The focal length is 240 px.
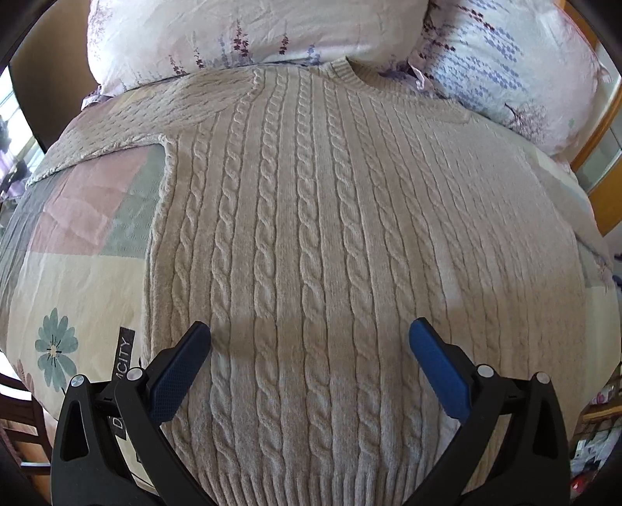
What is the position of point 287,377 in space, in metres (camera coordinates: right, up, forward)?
(-0.010, -0.051, 0.092)

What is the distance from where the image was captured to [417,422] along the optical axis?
0.277 ft

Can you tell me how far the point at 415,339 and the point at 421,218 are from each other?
0.078m

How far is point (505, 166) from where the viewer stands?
19.0 cm

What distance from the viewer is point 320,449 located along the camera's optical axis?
0.258 feet

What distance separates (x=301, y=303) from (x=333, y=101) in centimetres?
19.1

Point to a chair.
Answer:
(19, 408)

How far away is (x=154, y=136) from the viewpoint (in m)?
0.148

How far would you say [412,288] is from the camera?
0.115m

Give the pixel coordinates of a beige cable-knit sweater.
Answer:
[311, 217]

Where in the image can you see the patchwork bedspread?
[77,250]

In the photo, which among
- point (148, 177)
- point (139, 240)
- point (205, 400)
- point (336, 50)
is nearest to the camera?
point (205, 400)

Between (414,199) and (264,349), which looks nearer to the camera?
(264,349)

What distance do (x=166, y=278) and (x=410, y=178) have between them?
164 millimetres

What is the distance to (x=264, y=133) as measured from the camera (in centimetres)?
16.3

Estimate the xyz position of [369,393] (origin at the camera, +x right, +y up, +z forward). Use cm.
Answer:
(2.6, -6.0, 9.0)

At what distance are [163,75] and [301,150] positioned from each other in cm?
24.4

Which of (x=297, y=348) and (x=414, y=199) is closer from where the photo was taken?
(x=297, y=348)

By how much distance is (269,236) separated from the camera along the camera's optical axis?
0.121 m

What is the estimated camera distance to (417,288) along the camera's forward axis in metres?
0.115
